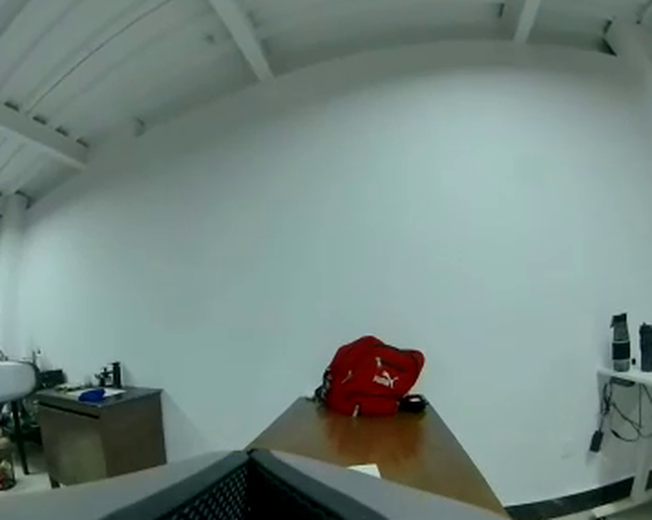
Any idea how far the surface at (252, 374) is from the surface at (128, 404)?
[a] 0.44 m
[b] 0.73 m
[b] 0.73 m
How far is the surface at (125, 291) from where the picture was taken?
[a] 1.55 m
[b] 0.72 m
[a] 1.55 m
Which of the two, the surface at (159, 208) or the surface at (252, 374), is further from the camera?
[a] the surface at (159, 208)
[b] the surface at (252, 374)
[a] the surface at (159, 208)
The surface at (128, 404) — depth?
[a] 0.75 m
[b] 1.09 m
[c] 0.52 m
[b] 1.09 m
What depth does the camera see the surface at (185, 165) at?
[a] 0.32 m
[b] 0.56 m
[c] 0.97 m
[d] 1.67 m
[d] 1.67 m
